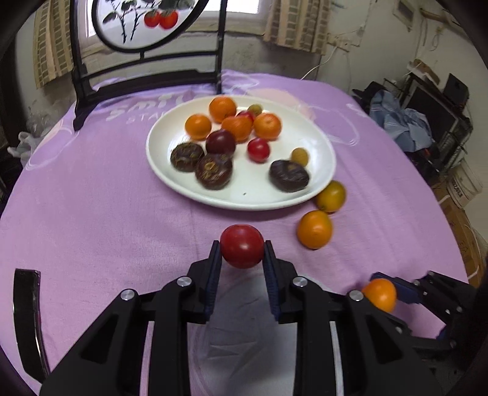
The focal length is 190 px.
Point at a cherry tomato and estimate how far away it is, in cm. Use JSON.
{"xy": [241, 242], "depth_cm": 11.0}
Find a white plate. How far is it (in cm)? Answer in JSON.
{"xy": [249, 190], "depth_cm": 21.0}
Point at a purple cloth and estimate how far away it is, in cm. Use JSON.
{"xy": [88, 216], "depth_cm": 17.0}
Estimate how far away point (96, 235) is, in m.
0.159
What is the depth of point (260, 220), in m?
0.197
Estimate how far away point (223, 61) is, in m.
0.808
